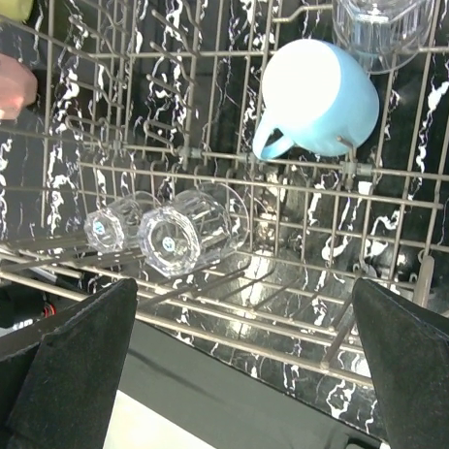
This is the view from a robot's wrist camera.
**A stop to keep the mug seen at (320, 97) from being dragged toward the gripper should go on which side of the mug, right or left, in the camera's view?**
left

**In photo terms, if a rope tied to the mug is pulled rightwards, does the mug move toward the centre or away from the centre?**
away from the centre

